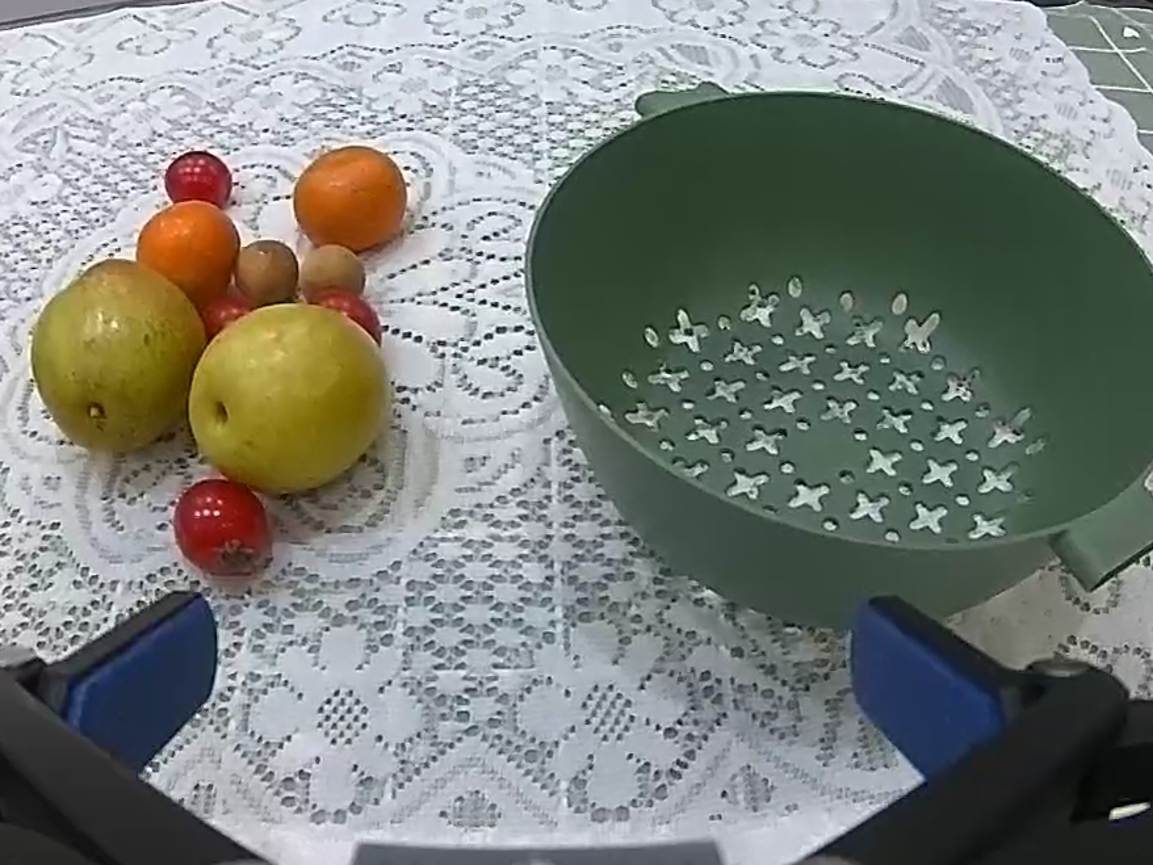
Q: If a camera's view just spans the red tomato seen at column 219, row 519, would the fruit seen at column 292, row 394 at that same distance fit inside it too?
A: no
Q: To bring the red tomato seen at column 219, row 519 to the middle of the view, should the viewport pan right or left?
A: left
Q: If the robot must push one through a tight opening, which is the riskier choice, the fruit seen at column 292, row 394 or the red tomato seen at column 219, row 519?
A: the fruit
